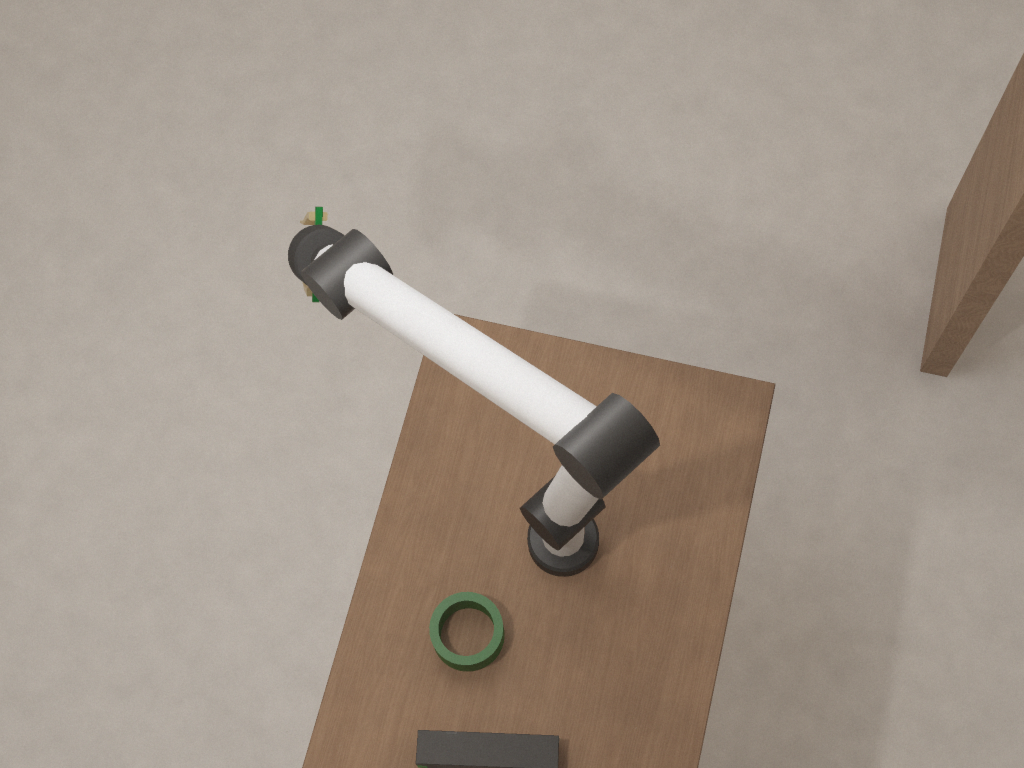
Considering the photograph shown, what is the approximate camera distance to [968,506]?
287.2 cm

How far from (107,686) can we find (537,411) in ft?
5.054

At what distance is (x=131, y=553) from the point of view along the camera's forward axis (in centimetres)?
289.9

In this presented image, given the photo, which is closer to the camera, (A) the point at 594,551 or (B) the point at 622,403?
(B) the point at 622,403

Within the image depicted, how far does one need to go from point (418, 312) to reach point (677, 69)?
1709 millimetres

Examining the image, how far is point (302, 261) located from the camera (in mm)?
1953

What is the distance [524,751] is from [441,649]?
0.574 feet

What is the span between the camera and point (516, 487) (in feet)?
7.061

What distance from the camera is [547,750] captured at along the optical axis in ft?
6.490

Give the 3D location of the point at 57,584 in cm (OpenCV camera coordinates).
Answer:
(-87.5, 38.6, 288.2)

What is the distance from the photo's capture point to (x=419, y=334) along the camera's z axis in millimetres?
1711

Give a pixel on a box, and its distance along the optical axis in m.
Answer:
(485, 750), 1.981 m

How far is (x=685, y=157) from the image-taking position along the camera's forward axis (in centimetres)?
317.2

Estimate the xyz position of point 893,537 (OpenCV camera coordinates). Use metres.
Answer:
(0.728, 0.293, 2.855)

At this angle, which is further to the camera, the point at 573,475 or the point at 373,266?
the point at 373,266

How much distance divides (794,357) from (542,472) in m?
1.003

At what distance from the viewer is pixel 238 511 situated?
2922mm

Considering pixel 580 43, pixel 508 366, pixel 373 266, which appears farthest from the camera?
pixel 580 43
